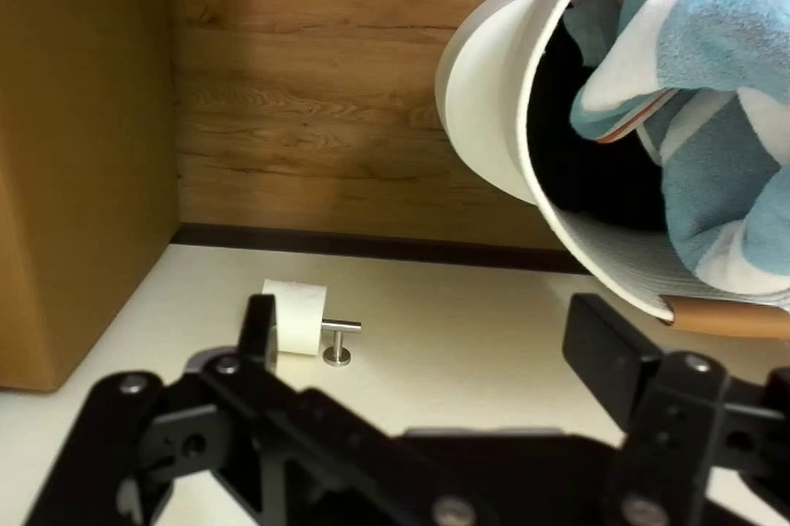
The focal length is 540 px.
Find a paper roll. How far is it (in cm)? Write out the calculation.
Position in the image: (298, 322)
Edge pixels: (286, 352), (295, 283)
Size in the image = sqrt((295 - 286)^2 + (352 - 283)^2) = 70 px
Actual size: about 11.7 cm
Depth = focal length * actual size / size in the image = 540 * 11.7 / 70 = 90.3 cm
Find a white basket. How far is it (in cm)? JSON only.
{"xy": [485, 114], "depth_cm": 76.6}
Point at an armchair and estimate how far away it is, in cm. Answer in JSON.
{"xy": [72, 161], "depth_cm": 76.2}
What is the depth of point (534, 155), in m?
0.596
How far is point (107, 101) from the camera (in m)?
0.857
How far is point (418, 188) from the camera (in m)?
1.311
